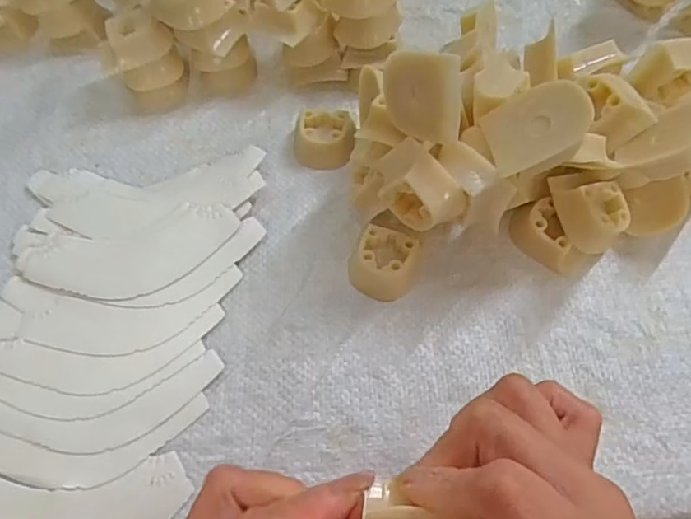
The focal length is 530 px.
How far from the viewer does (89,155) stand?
0.342m

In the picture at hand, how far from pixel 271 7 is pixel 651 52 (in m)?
0.219

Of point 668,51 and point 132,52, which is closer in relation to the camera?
point 668,51

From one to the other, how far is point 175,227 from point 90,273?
5.3 cm

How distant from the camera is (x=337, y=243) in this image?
1.029 feet

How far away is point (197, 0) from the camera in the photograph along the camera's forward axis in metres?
0.322

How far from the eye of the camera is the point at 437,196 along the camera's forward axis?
25.0 centimetres

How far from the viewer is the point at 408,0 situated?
15.54 inches

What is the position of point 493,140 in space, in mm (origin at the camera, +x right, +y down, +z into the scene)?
(71, -57, 256)

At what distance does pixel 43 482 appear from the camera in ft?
0.831

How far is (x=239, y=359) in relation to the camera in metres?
0.283

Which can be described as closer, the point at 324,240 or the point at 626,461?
the point at 626,461

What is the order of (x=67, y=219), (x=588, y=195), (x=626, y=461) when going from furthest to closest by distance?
1. (x=67, y=219)
2. (x=588, y=195)
3. (x=626, y=461)

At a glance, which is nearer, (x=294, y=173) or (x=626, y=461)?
(x=626, y=461)

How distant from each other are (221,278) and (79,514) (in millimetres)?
132

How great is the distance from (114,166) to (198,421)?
6.83 inches

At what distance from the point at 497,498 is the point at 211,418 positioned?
0.165 m

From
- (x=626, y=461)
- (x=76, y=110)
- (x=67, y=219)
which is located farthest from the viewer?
(x=76, y=110)

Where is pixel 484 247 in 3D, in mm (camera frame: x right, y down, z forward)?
(81, -7, 311)

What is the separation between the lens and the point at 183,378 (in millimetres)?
277

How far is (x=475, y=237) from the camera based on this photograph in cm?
31.3

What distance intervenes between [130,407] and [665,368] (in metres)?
0.277

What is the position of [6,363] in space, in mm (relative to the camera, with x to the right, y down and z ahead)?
(-177, 54, 278)
